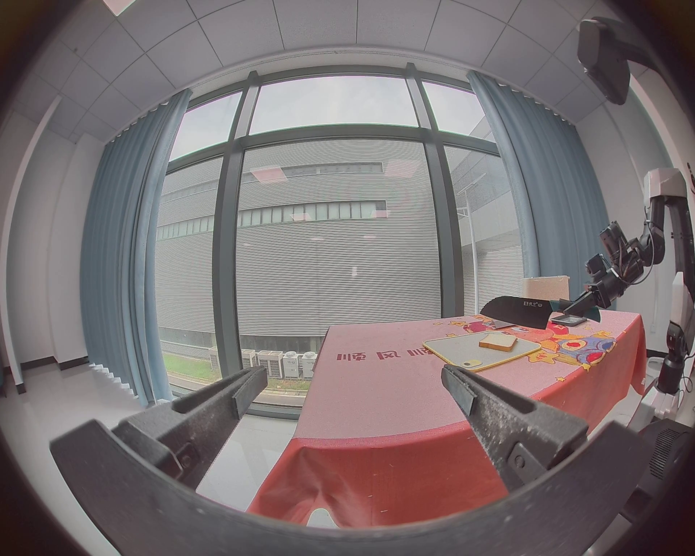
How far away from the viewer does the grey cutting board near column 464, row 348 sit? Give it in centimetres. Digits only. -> 38.6
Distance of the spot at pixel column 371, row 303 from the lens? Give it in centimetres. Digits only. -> 116.8
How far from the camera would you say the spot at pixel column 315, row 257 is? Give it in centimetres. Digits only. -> 117.2
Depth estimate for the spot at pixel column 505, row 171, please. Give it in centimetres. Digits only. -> 114.5
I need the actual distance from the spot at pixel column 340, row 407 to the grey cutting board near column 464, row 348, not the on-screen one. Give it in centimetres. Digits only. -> 33.0
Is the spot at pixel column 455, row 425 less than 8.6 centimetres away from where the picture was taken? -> No
